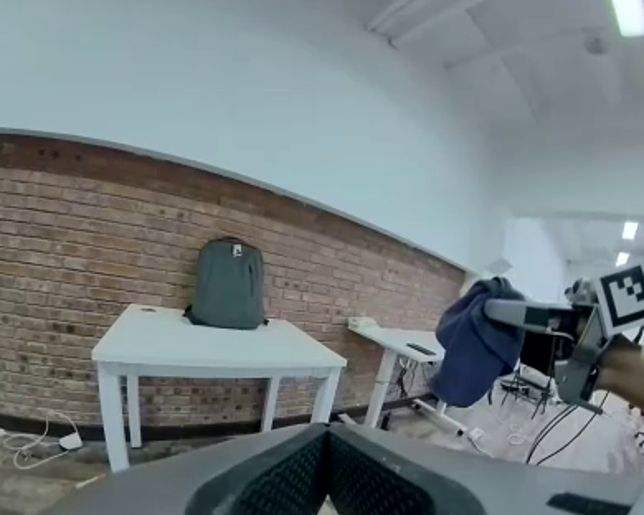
**Question:** Which has the lower depth value, the spot at (476, 103) or the spot at (359, 345)?
A) the spot at (359, 345)
B) the spot at (476, 103)
**Answer:** A)

**Question:** Next: the spot at (421, 302) or the spot at (362, 266), which is closer to the camera?
A) the spot at (362, 266)
B) the spot at (421, 302)
**Answer:** A)

**Question:** Find out if the spot at (535, 172) is farther than 1 m from the camera
A) No
B) Yes
**Answer:** B)

**Question:** How distant is the spot at (421, 302) from the spot at (535, 172)?
A) 2.64 m
B) 1.81 m
C) 5.60 m
D) 3.84 m
**Answer:** B)

**Question:** Estimate the camera's range to the spot at (491, 395).
A) 2.47 m
B) 10.72 m
C) 5.15 m
D) 22.33 m
**Answer:** A)

**Question:** the depth at the spot at (486, 276)?
A) 2.22 m
B) 1.09 m
**Answer:** A)

